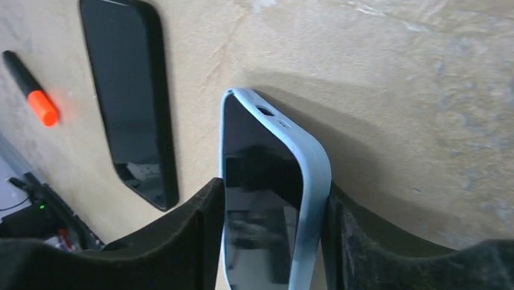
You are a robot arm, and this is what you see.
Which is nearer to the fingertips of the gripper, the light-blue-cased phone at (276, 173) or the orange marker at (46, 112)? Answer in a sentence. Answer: If you compare the light-blue-cased phone at (276, 173) and the orange marker at (46, 112), the one nearest the gripper jaws is the light-blue-cased phone.
